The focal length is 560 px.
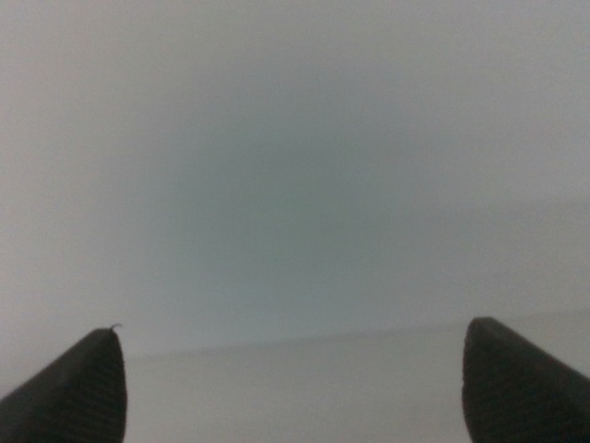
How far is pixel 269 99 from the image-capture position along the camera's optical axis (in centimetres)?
58.6

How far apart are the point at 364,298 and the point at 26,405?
635 millimetres

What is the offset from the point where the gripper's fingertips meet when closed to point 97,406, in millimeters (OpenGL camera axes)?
(-36, -3, 18)

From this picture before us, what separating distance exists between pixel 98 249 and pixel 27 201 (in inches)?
3.54

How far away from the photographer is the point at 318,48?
0.573 metres

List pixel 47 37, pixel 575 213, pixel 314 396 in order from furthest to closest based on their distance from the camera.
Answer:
pixel 575 213
pixel 314 396
pixel 47 37

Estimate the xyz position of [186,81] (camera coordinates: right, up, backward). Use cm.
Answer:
(-11.1, 14.3, -56.7)

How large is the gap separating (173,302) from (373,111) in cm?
32.0

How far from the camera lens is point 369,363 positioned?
0.688 m

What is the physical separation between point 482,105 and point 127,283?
1.474ft

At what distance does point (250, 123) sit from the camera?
23.30 inches

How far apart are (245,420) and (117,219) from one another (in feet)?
0.862

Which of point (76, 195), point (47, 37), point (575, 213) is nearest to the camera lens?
point (47, 37)

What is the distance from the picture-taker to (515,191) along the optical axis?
67.3cm

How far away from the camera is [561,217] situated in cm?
69.8

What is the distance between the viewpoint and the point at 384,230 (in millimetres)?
667

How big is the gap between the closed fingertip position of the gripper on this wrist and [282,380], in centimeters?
57.2

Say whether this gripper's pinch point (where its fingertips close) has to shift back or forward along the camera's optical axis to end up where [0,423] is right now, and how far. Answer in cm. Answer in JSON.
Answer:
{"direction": "back", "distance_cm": 4.0}

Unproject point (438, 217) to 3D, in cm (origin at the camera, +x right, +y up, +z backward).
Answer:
(17.0, 0.5, -67.1)

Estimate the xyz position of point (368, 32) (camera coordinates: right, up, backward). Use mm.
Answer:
(75, 193, -575)

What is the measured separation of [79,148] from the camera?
0.577 metres

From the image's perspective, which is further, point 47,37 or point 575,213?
point 575,213

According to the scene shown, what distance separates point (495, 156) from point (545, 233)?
0.427ft

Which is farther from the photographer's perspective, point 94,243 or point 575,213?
point 575,213

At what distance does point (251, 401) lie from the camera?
2.099 ft

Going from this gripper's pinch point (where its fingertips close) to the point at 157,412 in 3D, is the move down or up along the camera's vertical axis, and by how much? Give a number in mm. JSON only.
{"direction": "down", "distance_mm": 187}

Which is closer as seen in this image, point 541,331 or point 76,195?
point 76,195
